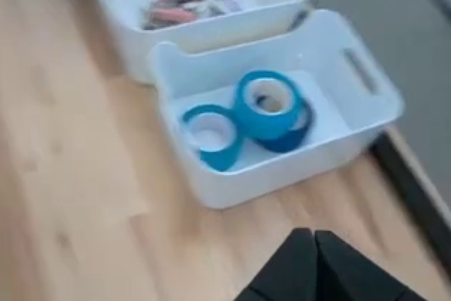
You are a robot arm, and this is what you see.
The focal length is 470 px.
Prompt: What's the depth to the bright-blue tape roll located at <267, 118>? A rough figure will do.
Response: 41 cm.

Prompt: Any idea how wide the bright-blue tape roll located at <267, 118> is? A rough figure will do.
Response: The bright-blue tape roll located at <267, 118>: about 6 cm.

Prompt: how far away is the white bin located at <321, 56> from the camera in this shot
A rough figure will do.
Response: The camera is 48 cm from the white bin located at <321, 56>.

